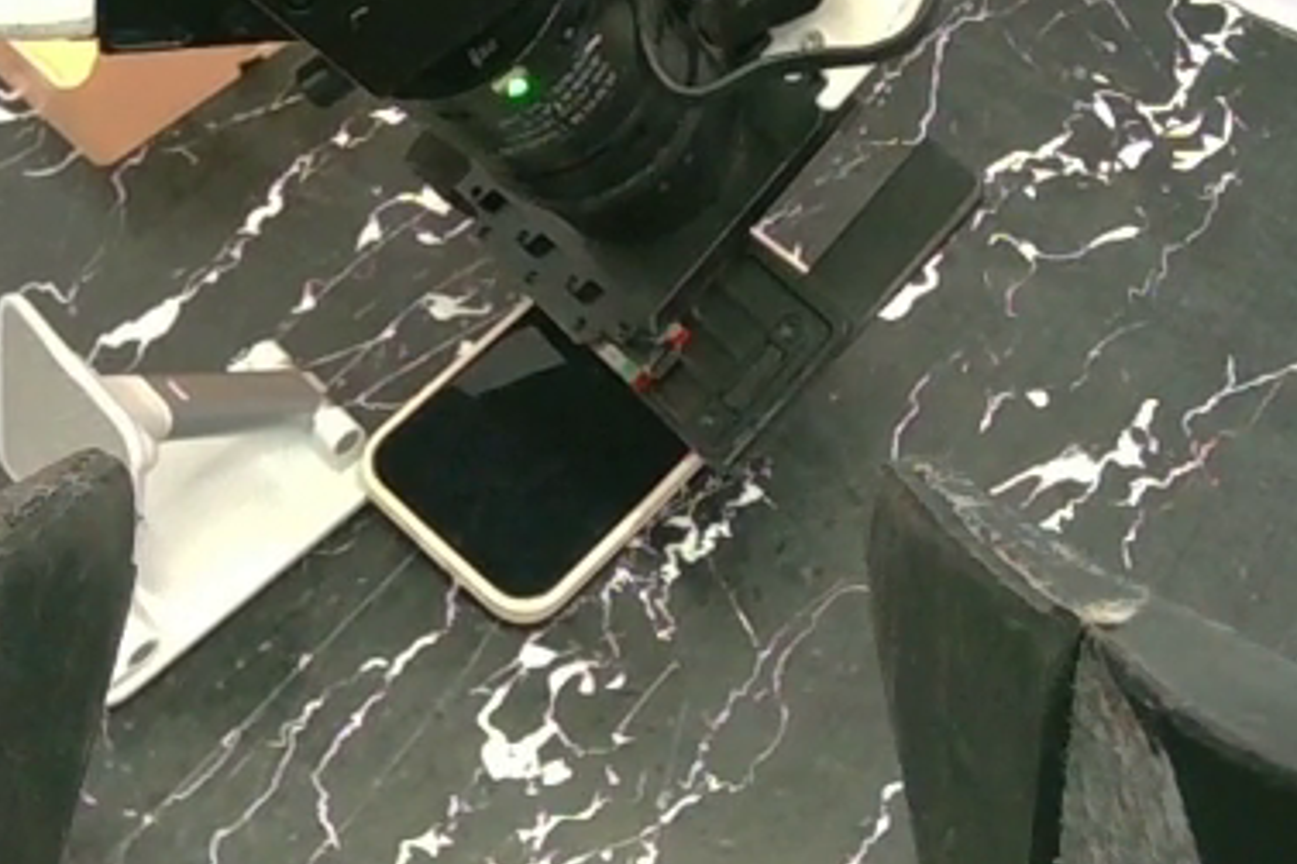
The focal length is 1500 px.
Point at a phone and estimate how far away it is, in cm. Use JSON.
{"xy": [531, 466], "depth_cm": 44.6}
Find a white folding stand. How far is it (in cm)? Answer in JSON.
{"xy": [208, 483], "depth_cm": 45.1}
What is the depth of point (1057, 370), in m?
0.474
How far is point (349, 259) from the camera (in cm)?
50.8
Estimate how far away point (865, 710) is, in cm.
41.5
